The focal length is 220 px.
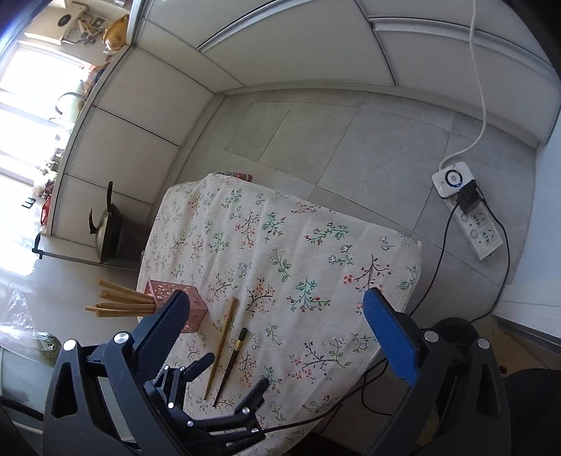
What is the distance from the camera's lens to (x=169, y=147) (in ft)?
3.706

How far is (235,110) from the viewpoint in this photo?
104.6 cm

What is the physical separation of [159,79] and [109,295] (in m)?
1.247

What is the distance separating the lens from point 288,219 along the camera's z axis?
292 mm

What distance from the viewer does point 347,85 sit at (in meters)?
0.558

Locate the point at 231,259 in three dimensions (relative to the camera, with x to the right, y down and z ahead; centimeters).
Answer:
(-7.3, 4.4, 34.4)

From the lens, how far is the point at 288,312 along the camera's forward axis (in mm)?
260

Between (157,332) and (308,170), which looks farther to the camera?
(308,170)

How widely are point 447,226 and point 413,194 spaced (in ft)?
0.370

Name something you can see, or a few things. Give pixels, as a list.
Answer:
- white power strip (469,214)

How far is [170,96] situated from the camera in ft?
3.161

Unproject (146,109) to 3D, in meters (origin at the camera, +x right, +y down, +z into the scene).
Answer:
(-0.738, -0.693, 0.913)

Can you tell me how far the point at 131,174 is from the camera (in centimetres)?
103.5

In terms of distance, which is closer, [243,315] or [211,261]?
[243,315]

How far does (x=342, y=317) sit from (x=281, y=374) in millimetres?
115

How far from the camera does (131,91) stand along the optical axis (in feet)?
2.599

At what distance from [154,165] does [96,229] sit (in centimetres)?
51.6

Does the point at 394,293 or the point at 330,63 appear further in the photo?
the point at 330,63
